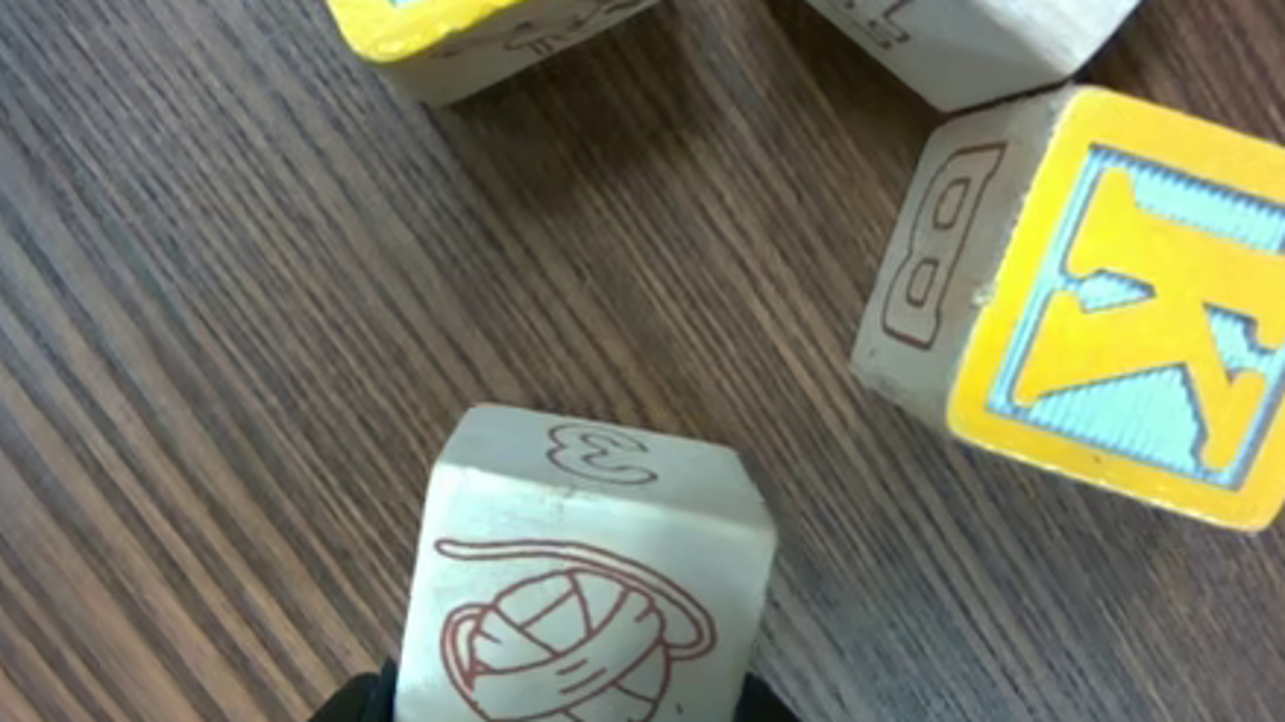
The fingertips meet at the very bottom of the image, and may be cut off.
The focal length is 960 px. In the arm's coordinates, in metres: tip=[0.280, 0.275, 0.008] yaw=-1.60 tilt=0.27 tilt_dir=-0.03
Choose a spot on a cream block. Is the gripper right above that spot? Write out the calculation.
Cream block: pixel (582, 614)
Going straight down, the gripper lands at: (555, 718)
Offset right in the picture ≈ 0.003 m
Offset up in the picture ≈ 0.014 m
Picture right, in the arm's axes = (cos(yaw), sin(yaw)) = (cos(-1.60), sin(-1.60)) = (-0.029, -1.000)
Picture up, in the arm's axes = (-sin(yaw), cos(yaw)) = (1.000, -0.029)
Move = offset right × picture right + offset up × picture up = 0.003 × (-0.029, -1.000) + 0.014 × (1.000, -0.029) = (0.014, -0.003) m
Target = tip + move = (0.280, 0.275) + (0.014, -0.003) = (0.294, 0.272) m
Length of the move = √(0.014² + (-0.003)²) = 0.014 m
Lined up (within 0.02 m)? 0.014 < 0.02, so yes
